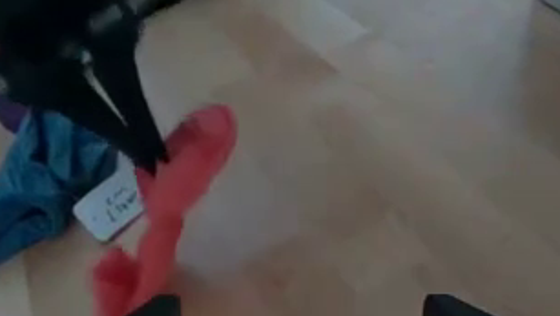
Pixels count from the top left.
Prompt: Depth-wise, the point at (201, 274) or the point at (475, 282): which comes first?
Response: point at (475, 282)

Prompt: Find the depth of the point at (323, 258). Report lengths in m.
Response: 0.320

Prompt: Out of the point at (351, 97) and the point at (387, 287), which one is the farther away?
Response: point at (351, 97)

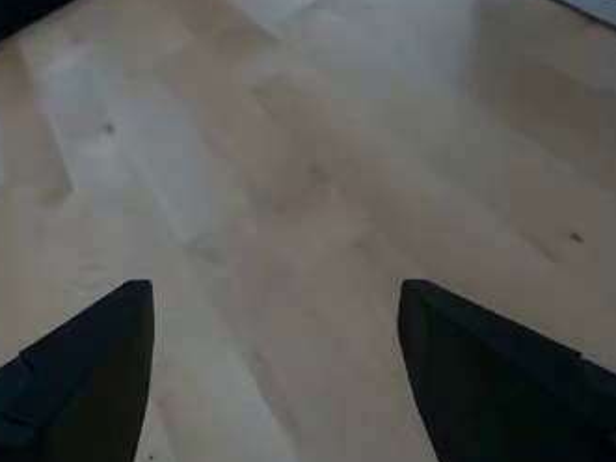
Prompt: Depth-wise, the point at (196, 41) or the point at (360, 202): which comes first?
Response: point at (360, 202)

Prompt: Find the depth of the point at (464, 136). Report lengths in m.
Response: 0.325

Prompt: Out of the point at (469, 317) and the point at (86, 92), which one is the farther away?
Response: point at (86, 92)

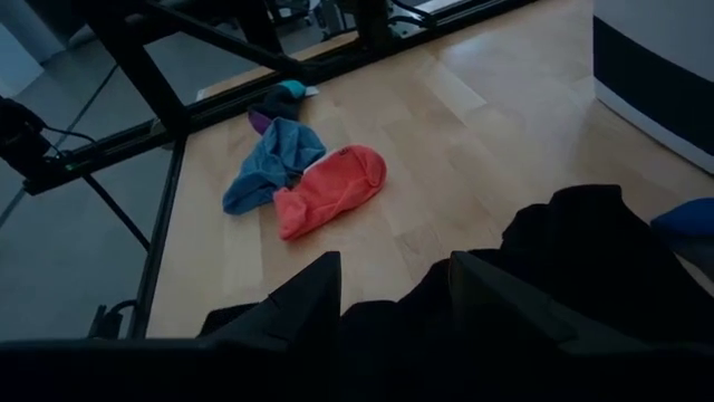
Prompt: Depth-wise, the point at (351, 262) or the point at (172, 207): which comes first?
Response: point at (351, 262)

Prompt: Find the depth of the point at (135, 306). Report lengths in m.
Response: 0.367

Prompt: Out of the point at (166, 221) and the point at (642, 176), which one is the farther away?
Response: point at (166, 221)

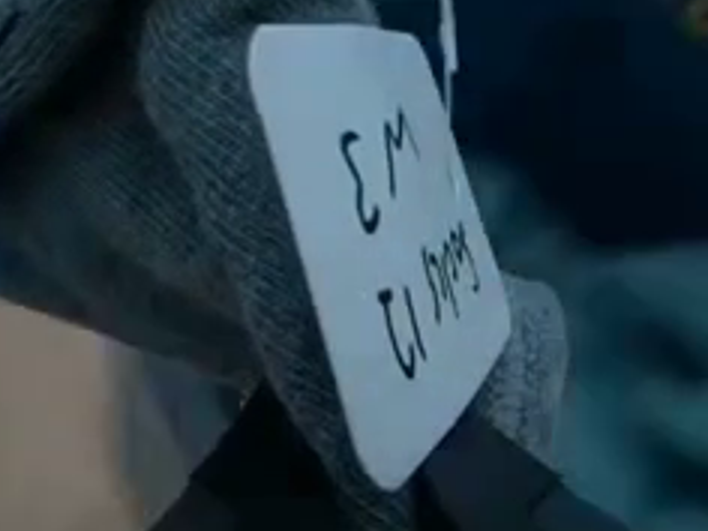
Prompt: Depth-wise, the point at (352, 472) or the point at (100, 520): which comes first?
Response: point at (352, 472)

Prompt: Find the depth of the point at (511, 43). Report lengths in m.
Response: 0.458

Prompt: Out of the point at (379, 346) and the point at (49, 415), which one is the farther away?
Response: point at (49, 415)

